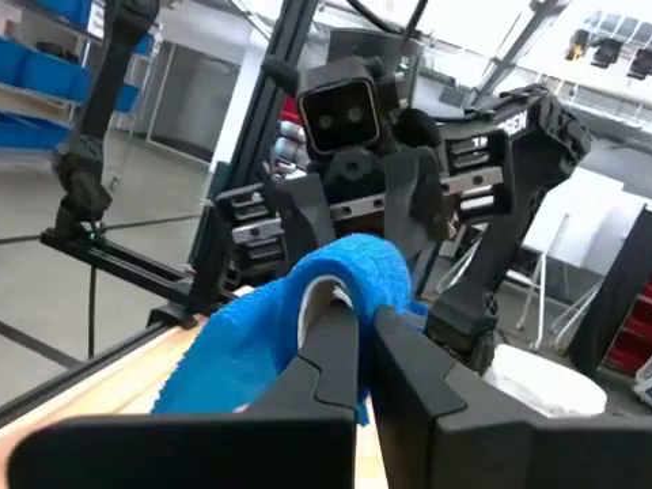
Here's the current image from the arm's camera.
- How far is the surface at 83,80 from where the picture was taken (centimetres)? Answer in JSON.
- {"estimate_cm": 325.3}
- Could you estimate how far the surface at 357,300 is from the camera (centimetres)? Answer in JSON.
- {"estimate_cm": 9.7}
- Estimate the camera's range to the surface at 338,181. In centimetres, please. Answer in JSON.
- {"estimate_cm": 27.3}
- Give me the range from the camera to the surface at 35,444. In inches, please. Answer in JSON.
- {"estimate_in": 1.3}
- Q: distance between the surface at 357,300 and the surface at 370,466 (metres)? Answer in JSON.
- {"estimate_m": 0.411}
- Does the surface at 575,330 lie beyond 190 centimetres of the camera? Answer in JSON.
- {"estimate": true}
